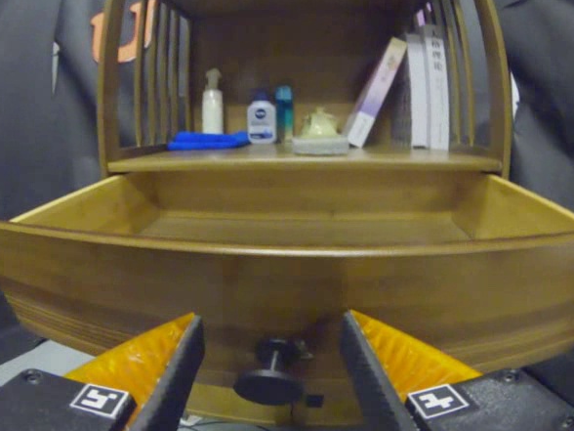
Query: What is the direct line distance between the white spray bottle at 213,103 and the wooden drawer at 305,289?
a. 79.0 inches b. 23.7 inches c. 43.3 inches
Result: b
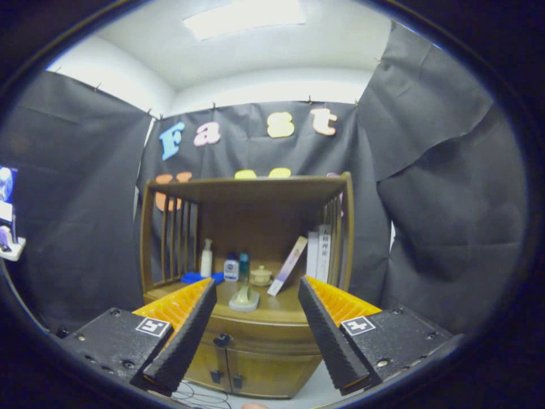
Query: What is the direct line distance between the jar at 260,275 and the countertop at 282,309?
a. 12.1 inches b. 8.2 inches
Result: b
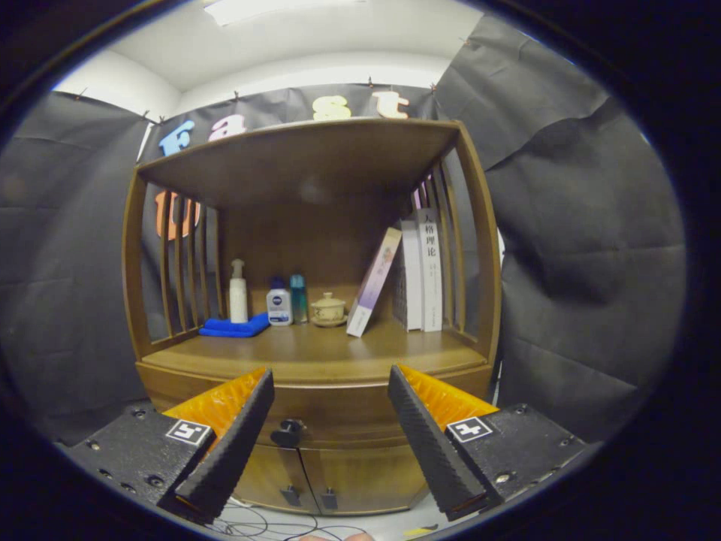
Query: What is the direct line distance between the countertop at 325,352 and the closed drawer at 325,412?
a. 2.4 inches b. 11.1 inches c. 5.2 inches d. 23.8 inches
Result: c
